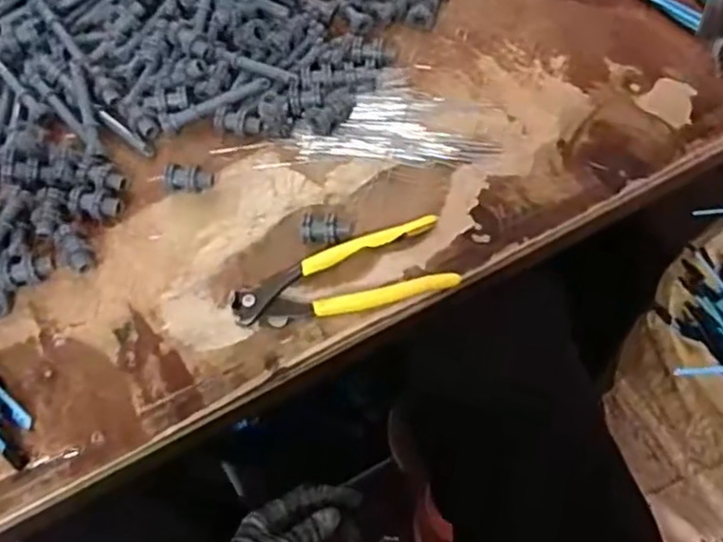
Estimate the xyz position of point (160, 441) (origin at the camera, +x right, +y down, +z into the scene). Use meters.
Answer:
(-0.139, 0.118, 0.485)

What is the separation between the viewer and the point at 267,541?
0.518 metres

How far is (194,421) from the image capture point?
0.487 metres

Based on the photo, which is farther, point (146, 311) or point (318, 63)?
point (318, 63)

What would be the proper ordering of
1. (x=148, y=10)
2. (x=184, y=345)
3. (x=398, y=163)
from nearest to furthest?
(x=184, y=345) < (x=398, y=163) < (x=148, y=10)

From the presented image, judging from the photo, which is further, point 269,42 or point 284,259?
point 269,42

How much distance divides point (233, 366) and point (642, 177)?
0.347 m

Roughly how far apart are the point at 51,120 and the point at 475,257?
37.7 cm

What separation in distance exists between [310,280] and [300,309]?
0.077ft

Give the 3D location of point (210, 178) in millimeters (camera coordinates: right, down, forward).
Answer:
(-122, -76, 556)

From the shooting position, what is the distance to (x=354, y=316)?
0.505 m

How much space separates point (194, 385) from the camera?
0.490 m

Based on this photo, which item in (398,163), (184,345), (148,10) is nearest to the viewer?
(184,345)

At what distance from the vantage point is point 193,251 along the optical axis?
541 mm

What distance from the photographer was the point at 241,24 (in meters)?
0.602

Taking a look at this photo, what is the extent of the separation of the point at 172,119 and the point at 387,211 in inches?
7.86

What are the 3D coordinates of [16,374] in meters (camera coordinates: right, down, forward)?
(-0.249, 0.073, 0.506)

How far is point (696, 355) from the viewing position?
0.550 meters

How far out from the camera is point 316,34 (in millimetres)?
600

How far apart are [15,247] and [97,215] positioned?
2.48 inches

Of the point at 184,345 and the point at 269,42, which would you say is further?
the point at 269,42

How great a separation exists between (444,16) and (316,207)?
22.6 centimetres

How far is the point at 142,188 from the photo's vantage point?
0.563m
